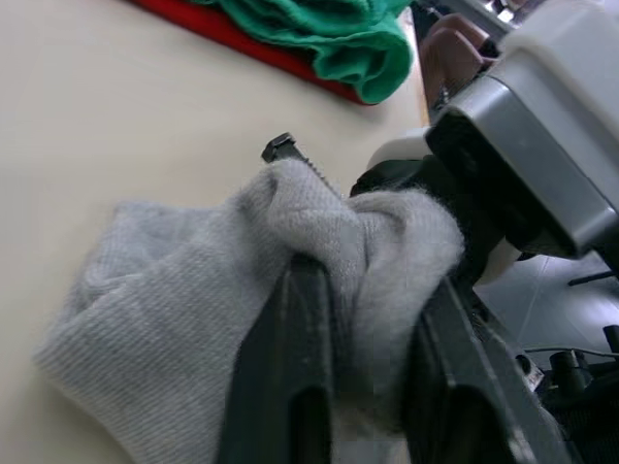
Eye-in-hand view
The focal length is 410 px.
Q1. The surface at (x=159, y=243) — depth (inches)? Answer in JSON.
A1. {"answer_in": 4.6}

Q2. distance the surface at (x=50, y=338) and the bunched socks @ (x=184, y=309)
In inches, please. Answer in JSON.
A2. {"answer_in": 1.0}

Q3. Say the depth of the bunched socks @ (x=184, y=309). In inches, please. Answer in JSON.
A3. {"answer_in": 3.2}

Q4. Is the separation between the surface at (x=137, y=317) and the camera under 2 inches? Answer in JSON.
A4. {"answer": false}

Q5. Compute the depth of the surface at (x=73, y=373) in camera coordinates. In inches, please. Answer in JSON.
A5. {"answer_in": 3.0}

